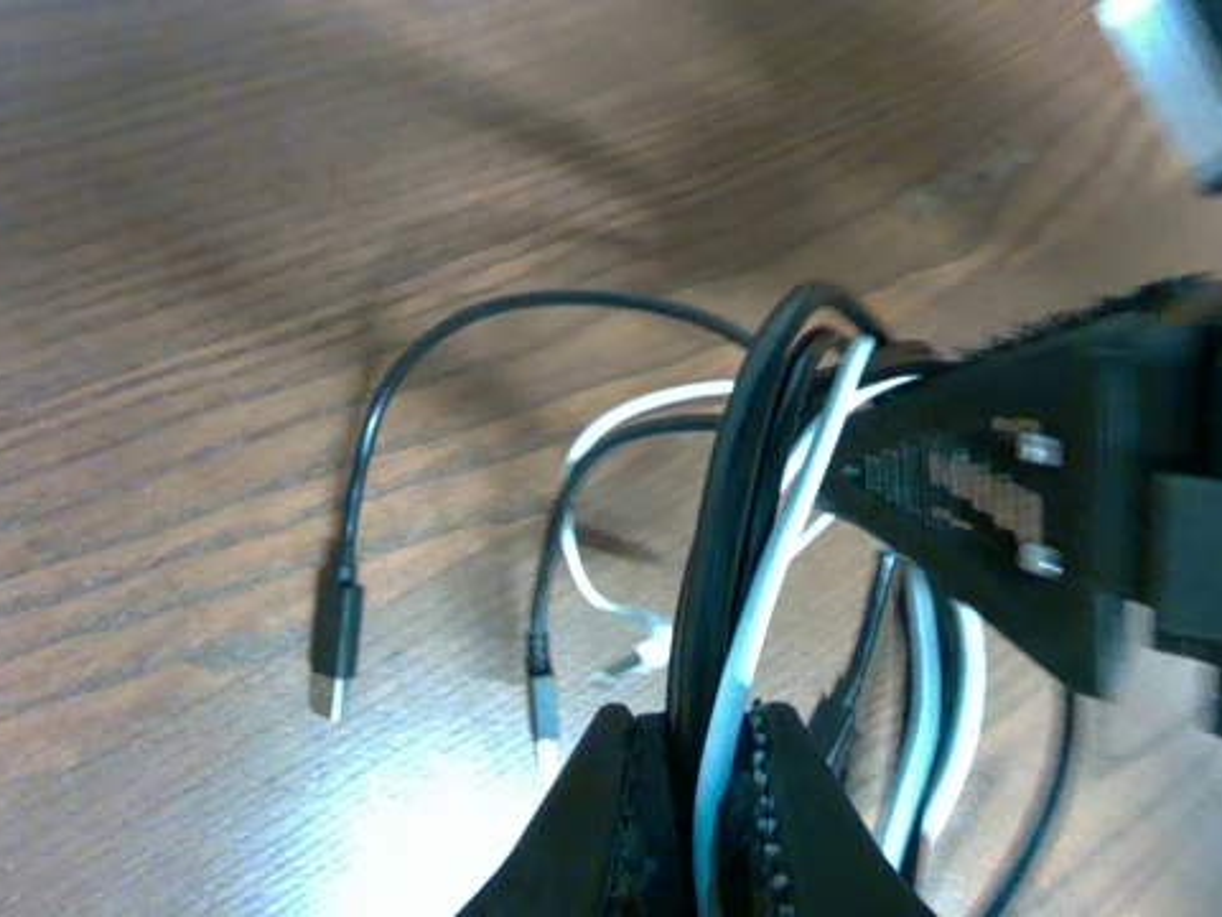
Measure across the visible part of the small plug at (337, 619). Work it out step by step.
Physical size: about 4.6 cm
Opposite edges: (327, 716), (344, 564)
Size in the image = sqrt((344 - 327)^2 + (716 - 564)^2) = 153 px
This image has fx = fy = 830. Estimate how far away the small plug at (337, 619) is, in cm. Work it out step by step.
Distance = focal length * physical size / size in the image = 830 * 4.6 / 153 = 25.0 cm
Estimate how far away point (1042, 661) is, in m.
0.152
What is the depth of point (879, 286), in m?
0.347
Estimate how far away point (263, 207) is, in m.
0.257
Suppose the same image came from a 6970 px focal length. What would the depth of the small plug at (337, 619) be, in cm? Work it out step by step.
Distance = focal length * physical size / size in the image = 6970 * 4.6 / 153 = 209.6 cm
